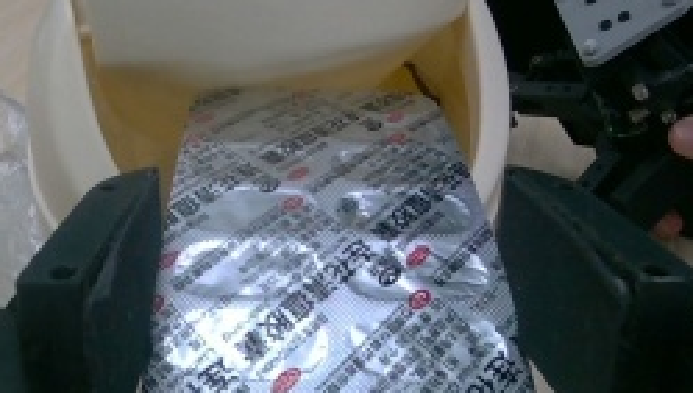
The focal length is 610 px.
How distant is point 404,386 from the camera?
88 millimetres

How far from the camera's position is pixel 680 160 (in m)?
0.28

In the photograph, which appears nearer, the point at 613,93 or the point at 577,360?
the point at 577,360

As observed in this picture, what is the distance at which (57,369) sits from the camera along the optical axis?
0.07 m

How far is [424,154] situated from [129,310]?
0.215ft

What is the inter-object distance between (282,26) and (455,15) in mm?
49

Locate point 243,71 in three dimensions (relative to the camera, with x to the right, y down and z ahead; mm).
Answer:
(-22, -26, 125)

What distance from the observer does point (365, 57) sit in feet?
0.42

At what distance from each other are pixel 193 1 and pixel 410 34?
0.05 meters

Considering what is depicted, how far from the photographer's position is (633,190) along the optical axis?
0.928ft

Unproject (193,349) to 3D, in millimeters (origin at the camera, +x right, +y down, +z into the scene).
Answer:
(-22, 22, 86)

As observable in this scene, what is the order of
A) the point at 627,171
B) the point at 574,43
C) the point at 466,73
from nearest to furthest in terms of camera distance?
the point at 466,73 → the point at 574,43 → the point at 627,171

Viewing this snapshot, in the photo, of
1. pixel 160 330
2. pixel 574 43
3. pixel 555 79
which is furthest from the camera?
pixel 555 79

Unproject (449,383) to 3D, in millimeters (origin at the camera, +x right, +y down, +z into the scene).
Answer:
(14, 26, 89)

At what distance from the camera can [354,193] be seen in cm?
10.7

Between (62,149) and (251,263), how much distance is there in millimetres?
59

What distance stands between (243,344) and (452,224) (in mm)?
40

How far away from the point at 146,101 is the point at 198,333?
0.203 ft

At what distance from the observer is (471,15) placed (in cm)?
15.9

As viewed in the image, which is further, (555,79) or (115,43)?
(555,79)

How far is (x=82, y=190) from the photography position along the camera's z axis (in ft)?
0.41

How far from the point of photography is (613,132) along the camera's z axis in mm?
294
